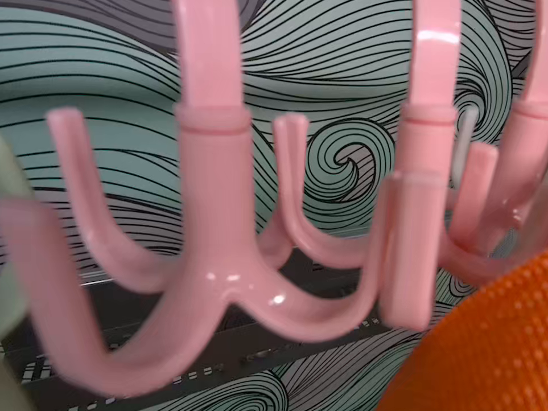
Report the depth value at pixel (200,126). -> 8 cm
Give me the range from the camera to pixel (160,89). -> 45 cm
So how far away from us is pixel (58,57) in this picture? -> 42 cm
